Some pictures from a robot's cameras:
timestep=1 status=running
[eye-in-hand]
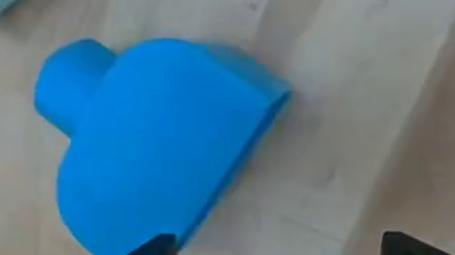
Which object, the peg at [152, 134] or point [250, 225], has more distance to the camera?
point [250, 225]
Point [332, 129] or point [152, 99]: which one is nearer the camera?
point [152, 99]
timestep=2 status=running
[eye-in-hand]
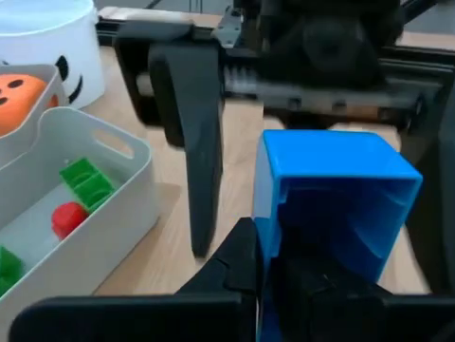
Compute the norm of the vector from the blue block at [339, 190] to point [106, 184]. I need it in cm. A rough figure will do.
24 cm
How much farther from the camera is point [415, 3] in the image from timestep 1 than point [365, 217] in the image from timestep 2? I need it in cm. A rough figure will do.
4 cm
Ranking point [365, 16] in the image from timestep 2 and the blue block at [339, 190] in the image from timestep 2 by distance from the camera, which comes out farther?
point [365, 16] in the image from timestep 2
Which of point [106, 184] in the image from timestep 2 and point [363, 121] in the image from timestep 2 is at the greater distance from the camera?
point [106, 184] in the image from timestep 2
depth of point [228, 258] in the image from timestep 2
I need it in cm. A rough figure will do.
7 cm
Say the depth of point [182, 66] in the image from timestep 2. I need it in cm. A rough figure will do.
12 cm
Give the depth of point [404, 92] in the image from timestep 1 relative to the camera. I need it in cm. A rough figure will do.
13 cm
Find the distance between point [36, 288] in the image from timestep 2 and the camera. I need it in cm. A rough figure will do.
20 cm
